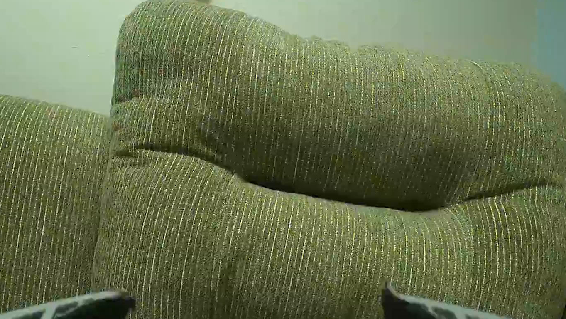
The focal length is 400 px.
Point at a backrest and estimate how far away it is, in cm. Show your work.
Position in the image: (285, 176)
Edges: (97, 239), (562, 306)
Apparent size = √((562 - 97)² + (306 - 239)²) = 470 px
Real size ≈ 62.6 cm
Distance = focal length × real size / apparent size = 400 × 62.6 / 470 = 53.3 cm
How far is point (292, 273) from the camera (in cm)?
49.5
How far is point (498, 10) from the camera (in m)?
1.211
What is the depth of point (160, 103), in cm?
54.3
